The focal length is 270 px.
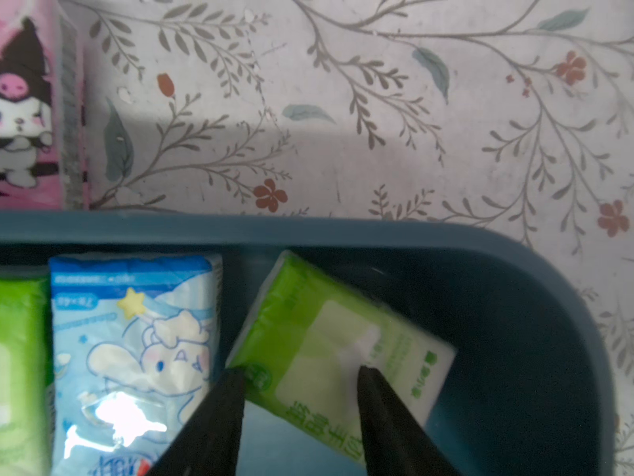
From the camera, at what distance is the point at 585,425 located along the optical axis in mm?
73

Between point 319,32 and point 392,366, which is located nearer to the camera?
point 392,366

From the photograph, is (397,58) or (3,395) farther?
(397,58)

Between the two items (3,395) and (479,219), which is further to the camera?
(479,219)

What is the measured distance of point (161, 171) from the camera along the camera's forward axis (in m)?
0.112

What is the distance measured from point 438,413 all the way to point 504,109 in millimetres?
141

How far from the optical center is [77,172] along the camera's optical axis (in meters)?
0.097

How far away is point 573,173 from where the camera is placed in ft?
0.476

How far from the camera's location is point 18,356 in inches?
3.08

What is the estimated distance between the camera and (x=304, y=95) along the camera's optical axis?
12.0 centimetres

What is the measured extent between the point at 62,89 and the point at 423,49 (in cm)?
15.0

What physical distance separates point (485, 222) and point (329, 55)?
10.6cm

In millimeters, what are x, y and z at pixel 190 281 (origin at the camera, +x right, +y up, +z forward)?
(-42, -13, 86)

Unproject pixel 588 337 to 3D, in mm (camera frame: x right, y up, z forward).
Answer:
(64, -22, 68)

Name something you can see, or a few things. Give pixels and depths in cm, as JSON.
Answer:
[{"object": "tilted green pack", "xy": [334, 325], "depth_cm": 9.0}]

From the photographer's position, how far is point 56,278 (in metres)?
0.081

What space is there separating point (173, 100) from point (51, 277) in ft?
0.255

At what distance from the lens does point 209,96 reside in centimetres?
11.3
